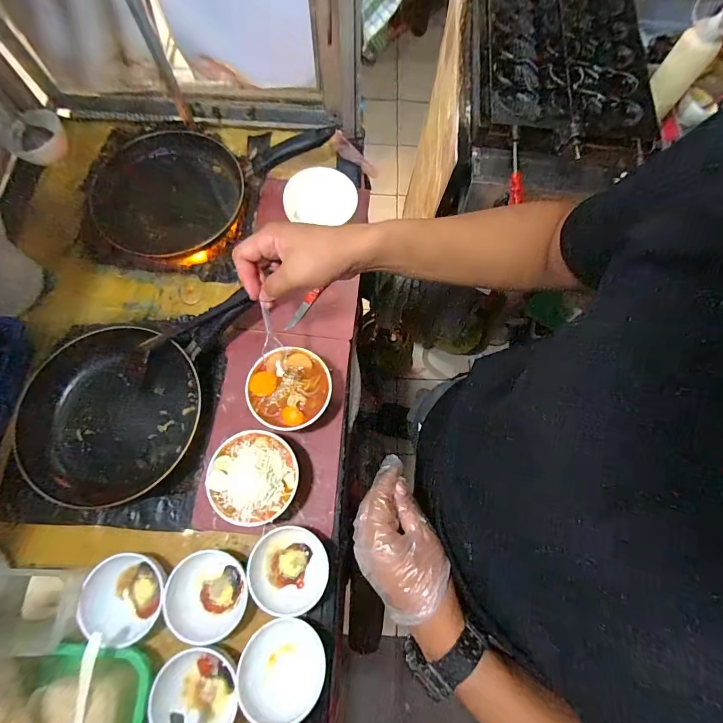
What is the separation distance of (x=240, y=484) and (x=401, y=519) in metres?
0.193

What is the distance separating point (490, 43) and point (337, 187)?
55.9cm

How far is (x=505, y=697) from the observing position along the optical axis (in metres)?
0.304

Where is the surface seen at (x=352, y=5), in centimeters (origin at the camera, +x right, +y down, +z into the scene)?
(-1.1, -46.1, 48.7)

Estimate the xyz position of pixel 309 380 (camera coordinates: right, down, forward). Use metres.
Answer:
(-0.068, 0.025, 0.497)

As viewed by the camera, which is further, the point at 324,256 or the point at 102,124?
the point at 102,124

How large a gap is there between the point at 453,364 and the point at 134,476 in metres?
1.249

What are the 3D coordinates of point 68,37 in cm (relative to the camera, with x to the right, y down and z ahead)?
(-44.7, -49.4, 57.3)

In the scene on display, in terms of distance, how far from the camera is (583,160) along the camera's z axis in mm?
722

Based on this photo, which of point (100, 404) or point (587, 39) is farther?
point (587, 39)

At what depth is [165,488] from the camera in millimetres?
506

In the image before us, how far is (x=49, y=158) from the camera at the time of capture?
2.092 feet

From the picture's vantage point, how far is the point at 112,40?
0.569 meters

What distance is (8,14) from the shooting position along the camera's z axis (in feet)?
1.802

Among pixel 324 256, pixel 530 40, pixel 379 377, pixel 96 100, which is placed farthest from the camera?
pixel 379 377

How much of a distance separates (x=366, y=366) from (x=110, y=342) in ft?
3.352

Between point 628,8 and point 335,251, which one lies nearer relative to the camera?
point 335,251

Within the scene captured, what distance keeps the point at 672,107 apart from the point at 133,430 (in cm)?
133.7

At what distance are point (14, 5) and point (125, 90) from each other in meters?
0.148

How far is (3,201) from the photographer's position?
0.602 m

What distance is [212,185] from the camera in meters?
0.650

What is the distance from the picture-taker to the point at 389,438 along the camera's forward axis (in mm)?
1060

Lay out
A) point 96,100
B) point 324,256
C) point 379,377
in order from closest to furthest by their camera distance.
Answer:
point 324,256
point 96,100
point 379,377
